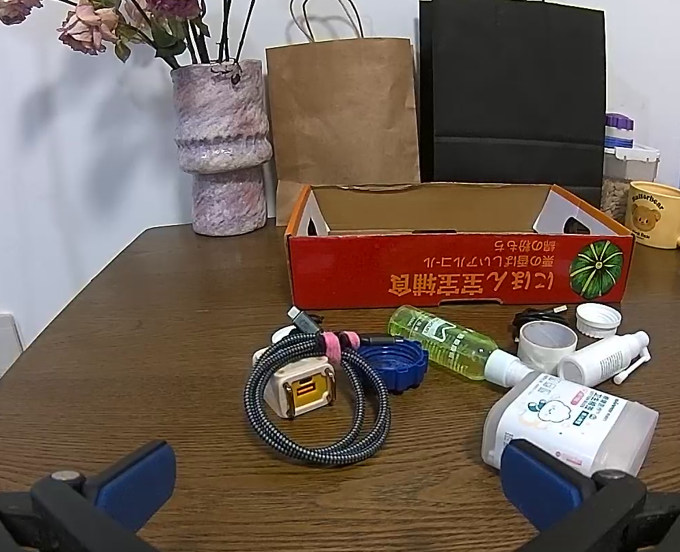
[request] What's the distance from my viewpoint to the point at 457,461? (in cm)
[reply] 27.6
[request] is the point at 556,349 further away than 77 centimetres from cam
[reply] no
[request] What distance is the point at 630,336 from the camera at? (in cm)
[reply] 35.2
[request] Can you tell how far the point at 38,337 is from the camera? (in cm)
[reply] 44.3
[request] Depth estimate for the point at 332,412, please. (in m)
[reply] 0.327
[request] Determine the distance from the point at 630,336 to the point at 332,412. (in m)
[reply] 0.239
